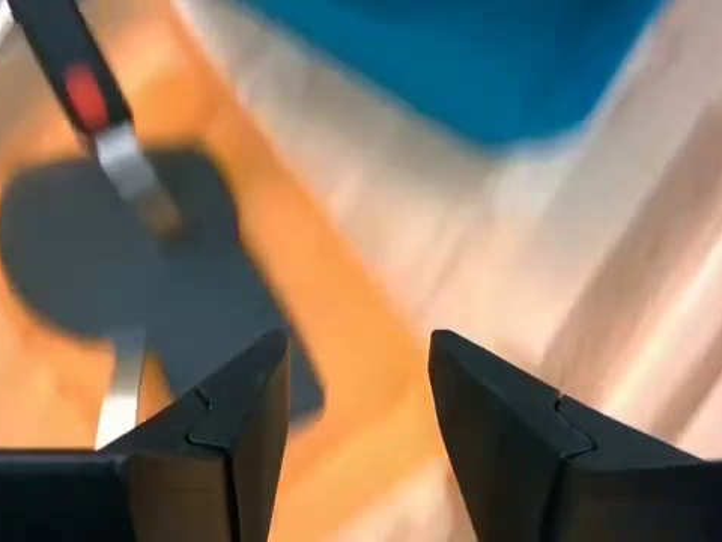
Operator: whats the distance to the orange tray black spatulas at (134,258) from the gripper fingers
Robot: 22.4 cm
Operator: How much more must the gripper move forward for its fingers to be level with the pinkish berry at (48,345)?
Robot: No pinkish berry in view, so I can't say.
